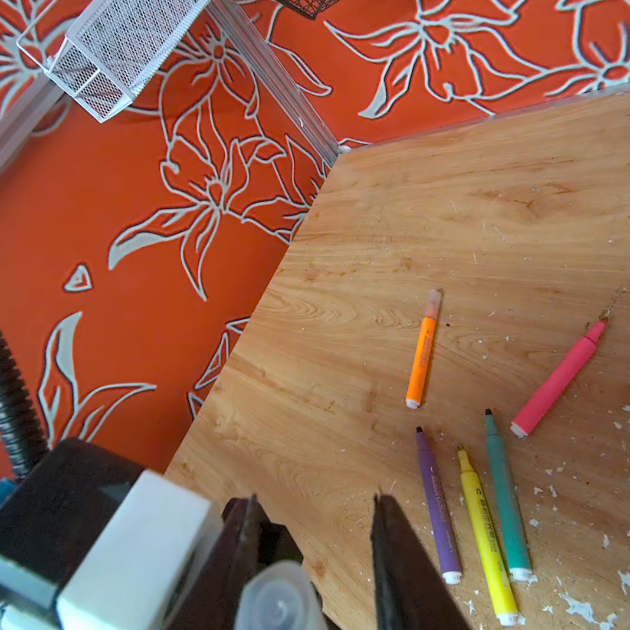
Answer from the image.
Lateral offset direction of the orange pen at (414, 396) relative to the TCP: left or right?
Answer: That's right.
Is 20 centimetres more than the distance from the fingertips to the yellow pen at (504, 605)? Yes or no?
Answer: no
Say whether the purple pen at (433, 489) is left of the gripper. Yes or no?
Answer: no
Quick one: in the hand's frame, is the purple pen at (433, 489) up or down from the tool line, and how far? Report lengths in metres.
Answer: Move 0.226 metres down.
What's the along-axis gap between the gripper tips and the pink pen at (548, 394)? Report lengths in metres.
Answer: I'd say 0.202 metres.
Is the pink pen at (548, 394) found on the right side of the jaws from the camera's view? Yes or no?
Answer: yes
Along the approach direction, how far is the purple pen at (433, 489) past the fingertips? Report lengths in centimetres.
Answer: 18.3 centimetres in the pointing direction.
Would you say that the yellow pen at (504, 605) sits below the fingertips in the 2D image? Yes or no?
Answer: Yes.
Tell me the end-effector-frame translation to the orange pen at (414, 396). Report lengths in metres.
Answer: The gripper should go 0.107 metres right, 0.194 metres down and 0.264 metres forward.
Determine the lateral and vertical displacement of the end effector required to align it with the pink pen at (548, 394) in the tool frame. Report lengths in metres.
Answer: In gripper coordinates, pointing the fingers straight at the pink pen at (548, 394) calls for a shift of 0.202 metres right and 0.140 metres down.
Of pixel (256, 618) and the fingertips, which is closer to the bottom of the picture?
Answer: Pixel (256, 618) is closer to the bottom edge than the fingertips.
